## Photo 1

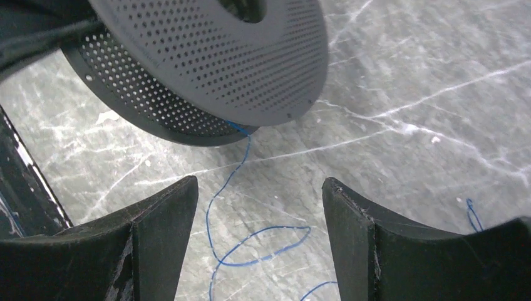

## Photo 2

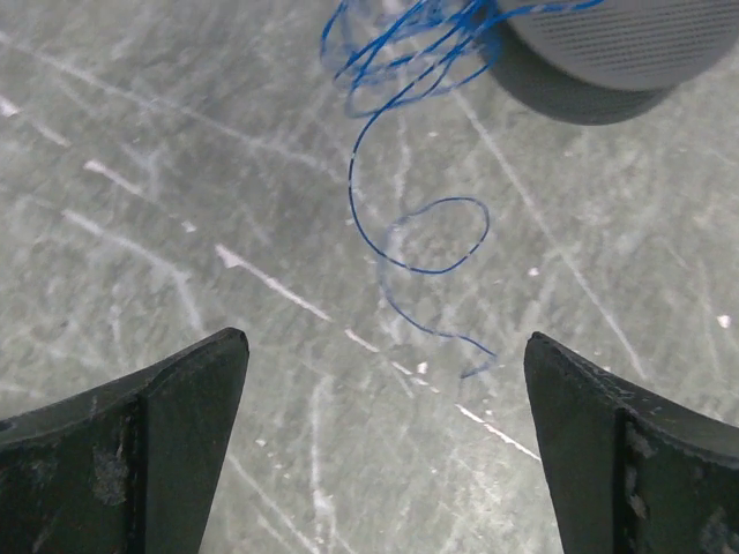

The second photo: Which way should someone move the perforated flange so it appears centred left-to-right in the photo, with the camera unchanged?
Left.

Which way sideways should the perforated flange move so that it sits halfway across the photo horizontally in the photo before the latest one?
Right.

